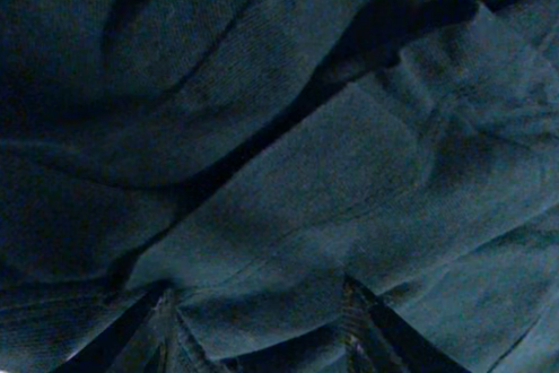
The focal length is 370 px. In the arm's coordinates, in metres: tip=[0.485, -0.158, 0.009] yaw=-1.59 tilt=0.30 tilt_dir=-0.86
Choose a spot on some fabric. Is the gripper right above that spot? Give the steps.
Fabric: at (244, 133)
Where the gripper would land: (257, 298)
Offset right in the picture ≈ -0.004 m
Offset up in the picture ≈ 0.044 m
Picture right, in the arm's axes = (cos(yaw), sin(yaw)) = (cos(-1.59), sin(-1.59)) = (-0.019, -1.000)
Picture up, in the arm's axes = (-sin(yaw), cos(yaw)) = (1.000, -0.019)
Move = offset right × picture right + offset up × picture up = -0.004 × (-0.019, -1.000) + 0.044 × (1.000, -0.019) = (0.044, 0.003) m
Target = tip + move = (0.485, -0.158) + (0.044, 0.003) = (0.529, -0.155) m
Distance to move = √(0.044² + 0.003²) = 0.044 m
Lined up (within 0.02 m)? 0.044 ≥ 0.02, so no
